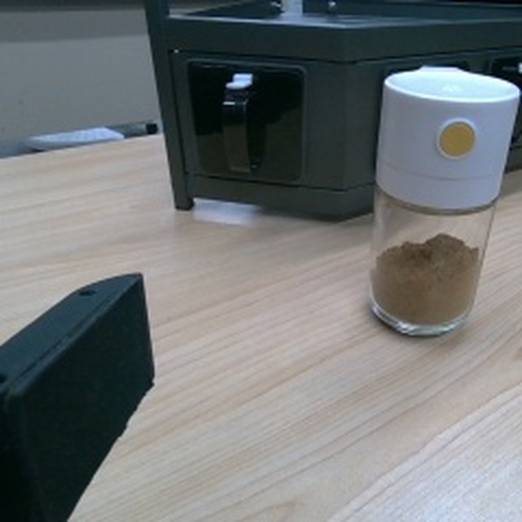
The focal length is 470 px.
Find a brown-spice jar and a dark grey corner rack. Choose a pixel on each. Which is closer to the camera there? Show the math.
Brown-spice jar: pixel (431, 207), depth ≈ 22.8 cm
Dark grey corner rack: pixel (340, 98), depth ≈ 34.2 cm
Comparison: 22.8 < 34.2
Closer: brown-spice jar
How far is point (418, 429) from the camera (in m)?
0.209
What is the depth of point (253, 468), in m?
0.186
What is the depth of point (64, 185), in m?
0.450
